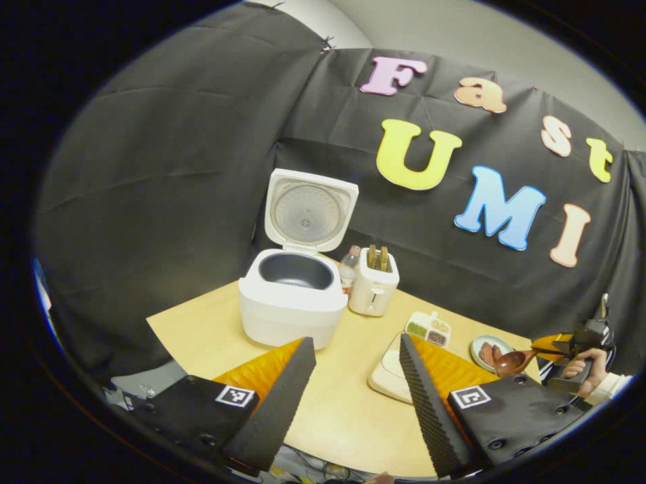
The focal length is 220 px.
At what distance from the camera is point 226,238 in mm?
1073

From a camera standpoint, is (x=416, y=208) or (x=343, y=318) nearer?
(x=343, y=318)

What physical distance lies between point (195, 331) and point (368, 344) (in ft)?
1.656

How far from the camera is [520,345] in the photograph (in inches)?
21.76

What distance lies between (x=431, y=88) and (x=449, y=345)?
4.109 ft

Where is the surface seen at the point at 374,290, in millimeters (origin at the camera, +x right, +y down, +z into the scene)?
(160, 177, 663)

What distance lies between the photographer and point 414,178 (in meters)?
0.819

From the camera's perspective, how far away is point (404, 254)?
0.932m

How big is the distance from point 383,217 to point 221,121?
897mm

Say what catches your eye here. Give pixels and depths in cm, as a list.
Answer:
- table (215, 330): 50.7 cm
- rice cooker (293, 296): 45.1 cm

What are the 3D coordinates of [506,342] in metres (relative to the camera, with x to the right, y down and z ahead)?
(0.714, 0.470, 0.545)

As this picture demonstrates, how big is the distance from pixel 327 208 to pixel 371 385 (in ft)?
1.847

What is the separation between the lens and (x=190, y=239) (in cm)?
88.5

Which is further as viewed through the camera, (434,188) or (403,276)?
(403,276)

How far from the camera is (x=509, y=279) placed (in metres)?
0.686

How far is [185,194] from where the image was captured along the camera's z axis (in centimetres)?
77.4

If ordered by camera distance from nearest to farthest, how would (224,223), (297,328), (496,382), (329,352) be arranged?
1. (496,382)
2. (297,328)
3. (329,352)
4. (224,223)

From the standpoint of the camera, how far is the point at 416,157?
0.799m
